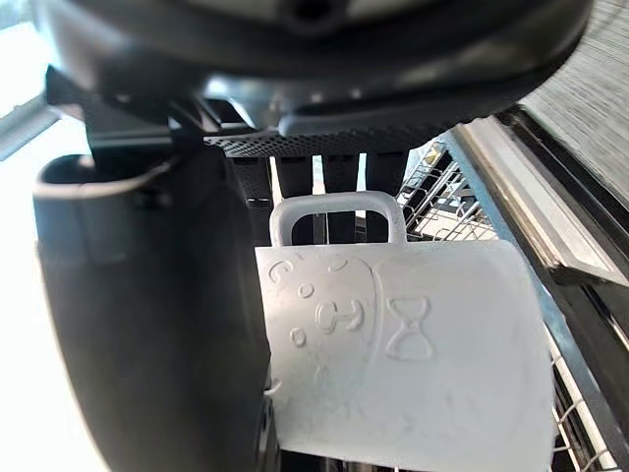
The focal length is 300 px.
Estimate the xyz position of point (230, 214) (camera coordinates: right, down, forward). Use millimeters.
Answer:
(-17, -5, 56)

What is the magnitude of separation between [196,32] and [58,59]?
24 millimetres

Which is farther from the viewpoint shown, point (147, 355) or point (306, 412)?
point (306, 412)

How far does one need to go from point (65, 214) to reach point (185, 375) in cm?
3.0

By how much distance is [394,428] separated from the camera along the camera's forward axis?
0.065 metres

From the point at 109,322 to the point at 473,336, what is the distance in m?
0.072

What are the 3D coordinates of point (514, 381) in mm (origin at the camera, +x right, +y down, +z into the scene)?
(43, 30, 64)

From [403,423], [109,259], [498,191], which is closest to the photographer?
[109,259]

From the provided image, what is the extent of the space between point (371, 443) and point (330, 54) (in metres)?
0.077

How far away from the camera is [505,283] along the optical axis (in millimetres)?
75

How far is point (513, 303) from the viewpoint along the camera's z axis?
0.072 meters

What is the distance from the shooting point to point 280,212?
4.63 inches

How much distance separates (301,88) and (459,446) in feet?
0.253

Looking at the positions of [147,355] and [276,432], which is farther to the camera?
[276,432]

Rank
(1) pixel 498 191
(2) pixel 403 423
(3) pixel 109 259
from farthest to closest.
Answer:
1. (1) pixel 498 191
2. (2) pixel 403 423
3. (3) pixel 109 259

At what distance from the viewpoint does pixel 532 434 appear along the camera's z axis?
0.061 meters

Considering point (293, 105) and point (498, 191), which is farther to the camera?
point (498, 191)

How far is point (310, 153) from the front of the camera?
0.276ft

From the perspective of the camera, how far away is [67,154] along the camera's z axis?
0.153 ft

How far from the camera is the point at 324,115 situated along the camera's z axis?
57 millimetres

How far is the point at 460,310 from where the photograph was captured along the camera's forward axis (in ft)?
0.236

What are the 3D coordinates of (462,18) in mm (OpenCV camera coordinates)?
(21, -32, 42)

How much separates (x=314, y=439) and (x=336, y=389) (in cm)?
1.2
